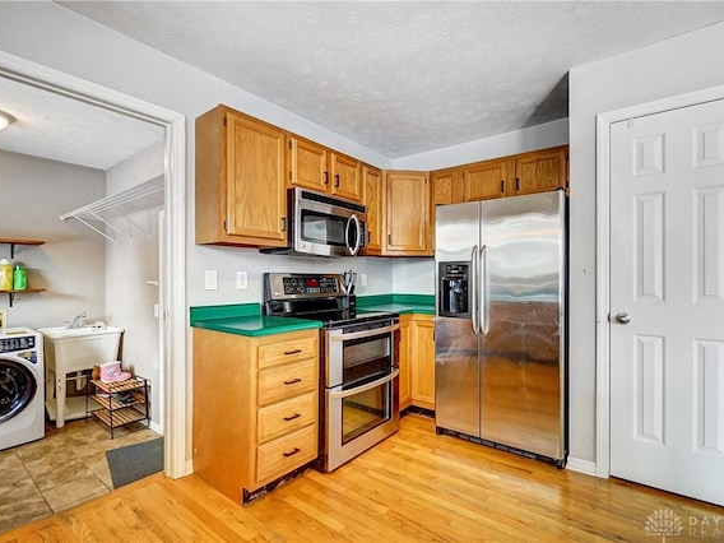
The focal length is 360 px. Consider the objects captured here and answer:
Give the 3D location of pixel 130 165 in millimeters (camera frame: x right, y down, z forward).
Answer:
(-2327, -1076, 3735)

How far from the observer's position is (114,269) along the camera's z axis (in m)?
3.95

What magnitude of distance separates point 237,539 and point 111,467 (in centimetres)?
133

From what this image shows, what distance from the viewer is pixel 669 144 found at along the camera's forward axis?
6.21ft

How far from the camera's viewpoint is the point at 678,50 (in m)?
1.88

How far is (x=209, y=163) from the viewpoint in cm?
220

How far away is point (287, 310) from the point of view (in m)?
2.78

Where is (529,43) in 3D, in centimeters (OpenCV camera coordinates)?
(95, -129, 198)

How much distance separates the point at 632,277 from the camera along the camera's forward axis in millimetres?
2005

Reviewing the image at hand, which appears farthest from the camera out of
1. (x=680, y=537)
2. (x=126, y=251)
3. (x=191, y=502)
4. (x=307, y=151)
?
(x=126, y=251)

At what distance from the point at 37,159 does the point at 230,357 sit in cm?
341

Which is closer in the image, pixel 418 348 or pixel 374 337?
pixel 374 337

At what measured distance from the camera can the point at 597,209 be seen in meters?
2.11

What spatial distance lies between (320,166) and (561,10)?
5.56ft

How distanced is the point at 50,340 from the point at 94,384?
59 cm

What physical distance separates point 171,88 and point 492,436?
308 cm

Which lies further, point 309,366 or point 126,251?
point 126,251

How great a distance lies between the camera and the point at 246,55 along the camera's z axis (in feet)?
7.12

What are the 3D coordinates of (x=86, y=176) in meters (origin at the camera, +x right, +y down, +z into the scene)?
(-2.98, -1.03, 4.04)

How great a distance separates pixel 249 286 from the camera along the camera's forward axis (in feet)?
8.67

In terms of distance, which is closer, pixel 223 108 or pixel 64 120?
pixel 223 108

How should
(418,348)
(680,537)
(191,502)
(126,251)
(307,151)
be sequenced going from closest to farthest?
(680,537) < (191,502) < (307,151) < (418,348) < (126,251)

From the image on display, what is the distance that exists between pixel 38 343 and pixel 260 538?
8.38ft
